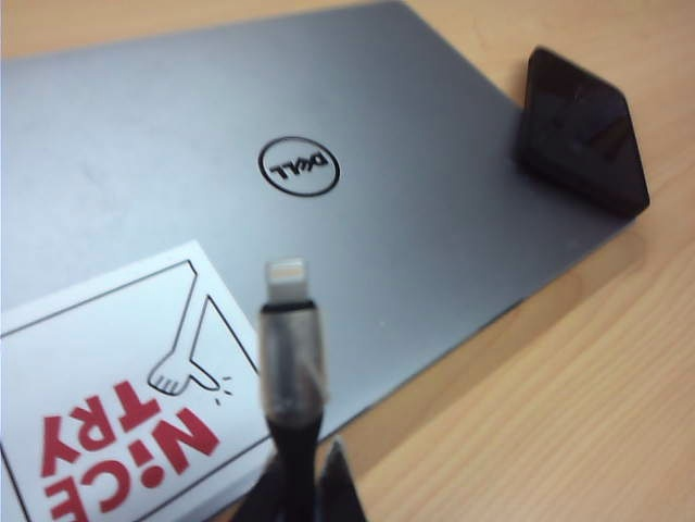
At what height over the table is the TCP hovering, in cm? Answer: about 9.5 cm
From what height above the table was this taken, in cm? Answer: about 19.3 cm
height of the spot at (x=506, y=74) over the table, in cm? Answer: about 0.0 cm
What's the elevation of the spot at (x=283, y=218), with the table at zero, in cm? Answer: about 2.0 cm
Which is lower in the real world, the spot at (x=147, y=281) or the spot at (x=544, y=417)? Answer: the spot at (x=544, y=417)
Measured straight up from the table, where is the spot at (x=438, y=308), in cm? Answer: about 1.9 cm
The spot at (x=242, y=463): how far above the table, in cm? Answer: about 2.0 cm
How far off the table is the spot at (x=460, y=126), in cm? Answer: about 2.0 cm
